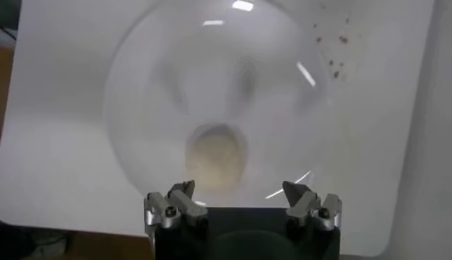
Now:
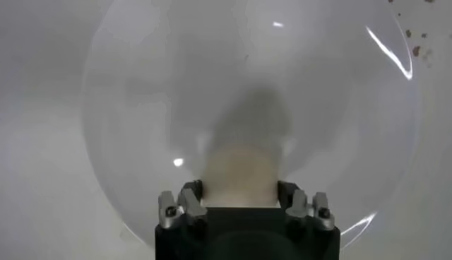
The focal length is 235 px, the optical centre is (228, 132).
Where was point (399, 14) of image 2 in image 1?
[324, 50]
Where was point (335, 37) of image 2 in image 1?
[281, 65]
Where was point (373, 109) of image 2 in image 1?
[306, 113]
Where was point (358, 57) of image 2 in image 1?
[296, 79]
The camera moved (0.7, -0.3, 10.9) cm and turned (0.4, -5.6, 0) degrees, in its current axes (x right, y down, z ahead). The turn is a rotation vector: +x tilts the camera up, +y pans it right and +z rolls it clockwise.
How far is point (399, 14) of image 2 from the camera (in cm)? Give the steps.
Same point in image 1: (324, 50)
Lens distortion: small
With the camera's turn undone = (324, 50) rotated by (-0.4, 5.6, 0) degrees = (352, 48)
Shift in x = 352 - 399 = -47 px
Pixels from centre = 352 - 228 = 124 px
Depth = (focal length × move right - pixels from centre × move ahead) / shift = (235 × 0.7 - 124 × 10.9) / (-47) = (164.5 - 1351.6) / (-47) = -1187.1 / (-47) = 25.3 cm
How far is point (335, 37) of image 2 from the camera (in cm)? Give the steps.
Same point in image 1: (281, 65)
Lens distortion: small
With the camera's turn undone = (281, 65) rotated by (-0.4, 5.6, 0) degrees = (306, 65)
Shift in x = 306 - 335 = -29 px
Pixels from centre = 306 - 228 = 78 px
Depth = (focal length × move right - pixels from centre × move ahead) / shift = (235 × 0.7 - 78 × 10.9) / (-29) = (164.5 - 850.2) / (-29) = -685.7 / (-29) = 23.6 cm
